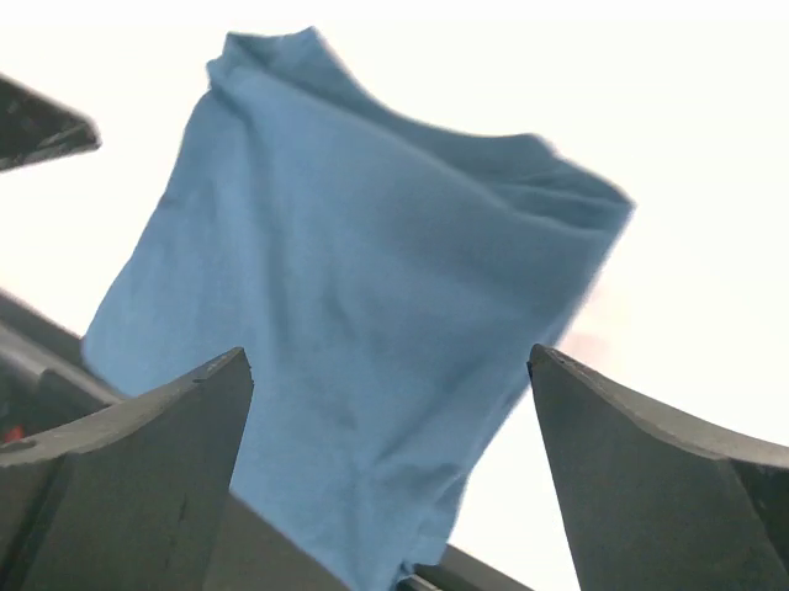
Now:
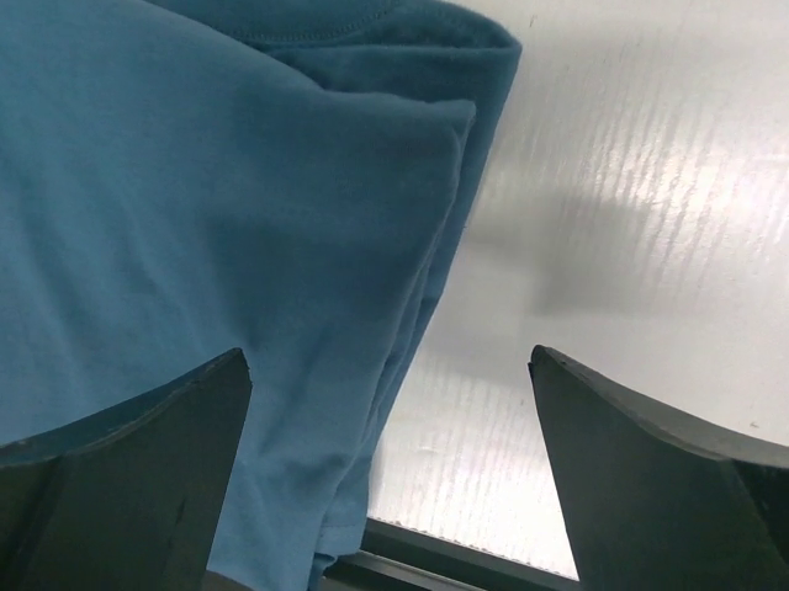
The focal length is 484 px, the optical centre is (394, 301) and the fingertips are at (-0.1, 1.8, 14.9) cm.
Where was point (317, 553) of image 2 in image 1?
[406, 555]
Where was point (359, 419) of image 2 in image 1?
[475, 437]
